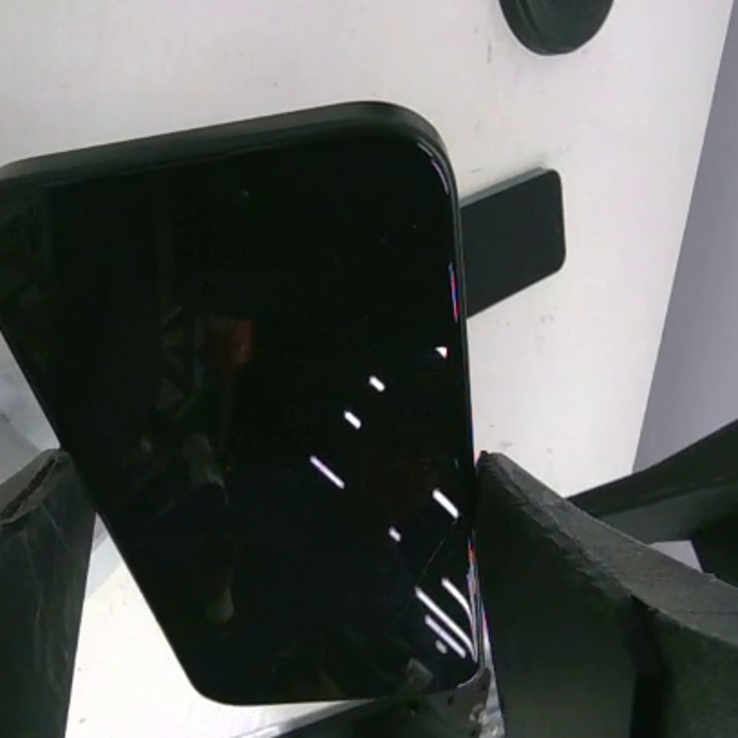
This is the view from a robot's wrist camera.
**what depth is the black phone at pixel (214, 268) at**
About 4.2 in.

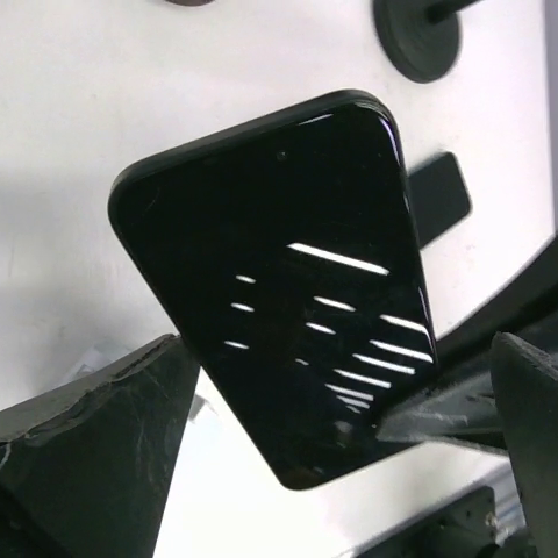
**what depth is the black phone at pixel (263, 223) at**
About 4.8 in.

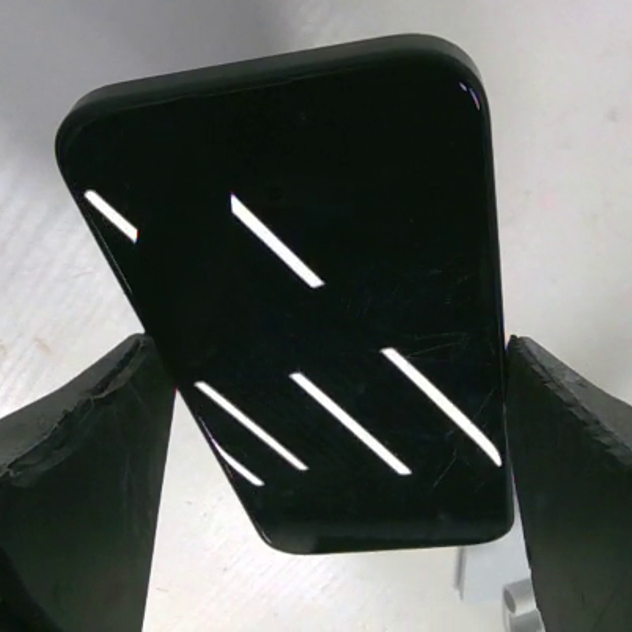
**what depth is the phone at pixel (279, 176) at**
About 4.2 in.

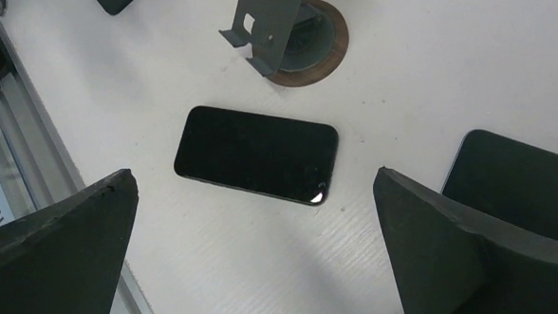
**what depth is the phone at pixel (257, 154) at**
About 14.5 in.

